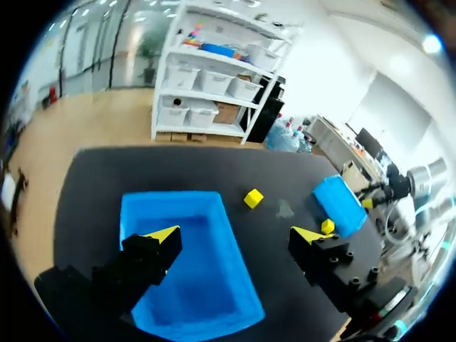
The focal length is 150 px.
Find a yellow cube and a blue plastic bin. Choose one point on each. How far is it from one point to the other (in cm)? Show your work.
Yellow cube: at (254, 197), depth ≈ 34.9 cm
Blue plastic bin: at (204, 299), depth ≈ 18.5 cm
Gap across the image ≈ 18.5 cm
Depth gap = 34.9 − 18.5 = 16.4 cm
Straight-line distance = √(gap across the image² + depth gap²) = √(18.5² + 16.4²) = 24.7 cm
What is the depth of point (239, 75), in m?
1.352
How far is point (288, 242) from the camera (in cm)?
32.2
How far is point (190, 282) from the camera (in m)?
0.199
